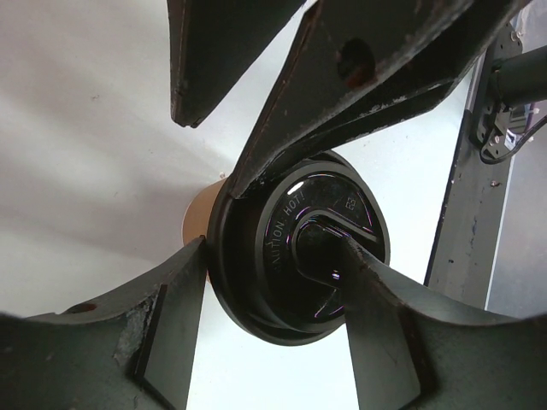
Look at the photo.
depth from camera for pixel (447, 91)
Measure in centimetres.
9.8 cm

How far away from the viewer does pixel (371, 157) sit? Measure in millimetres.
308 mm

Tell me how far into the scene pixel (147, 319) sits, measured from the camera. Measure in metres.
0.079 m

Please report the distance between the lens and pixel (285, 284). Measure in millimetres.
130 mm

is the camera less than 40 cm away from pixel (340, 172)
yes

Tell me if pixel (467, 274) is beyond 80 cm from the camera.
no

